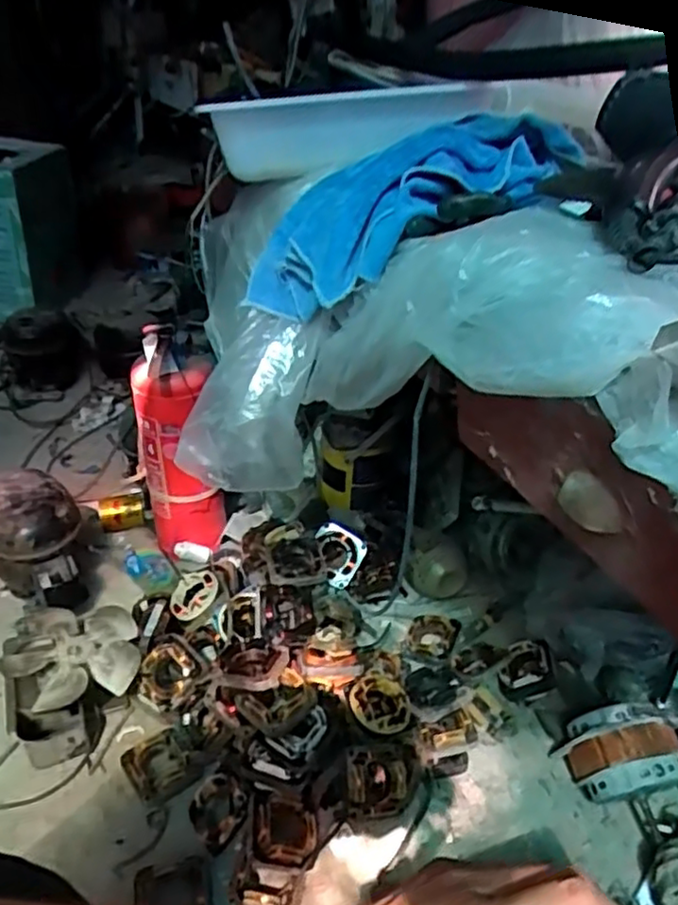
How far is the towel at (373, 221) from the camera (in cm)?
63.1
